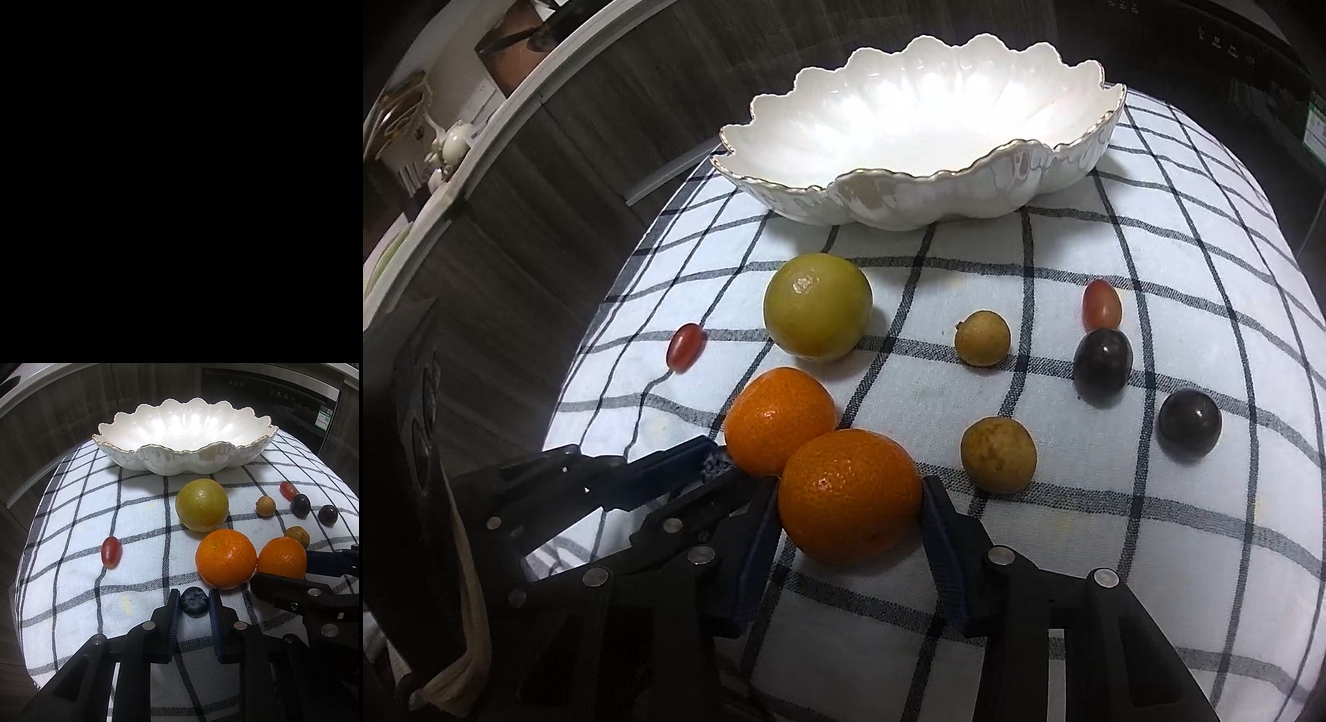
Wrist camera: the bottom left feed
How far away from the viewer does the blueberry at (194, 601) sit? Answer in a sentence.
In camera coordinates, the blueberry at (194, 601) has a depth of 11.3 centimeters.
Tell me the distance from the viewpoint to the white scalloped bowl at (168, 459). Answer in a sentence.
Measured from the camera, the white scalloped bowl at (168, 459) is 15.4 centimeters away.
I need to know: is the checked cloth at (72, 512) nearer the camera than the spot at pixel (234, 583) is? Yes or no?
no
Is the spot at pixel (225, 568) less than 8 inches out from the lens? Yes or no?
yes
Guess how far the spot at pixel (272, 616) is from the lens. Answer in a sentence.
The camera sees the spot at pixel (272, 616) at a depth of 11.1 centimeters.
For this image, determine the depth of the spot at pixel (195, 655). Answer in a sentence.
The depth of the spot at pixel (195, 655) is 9.9 centimeters.
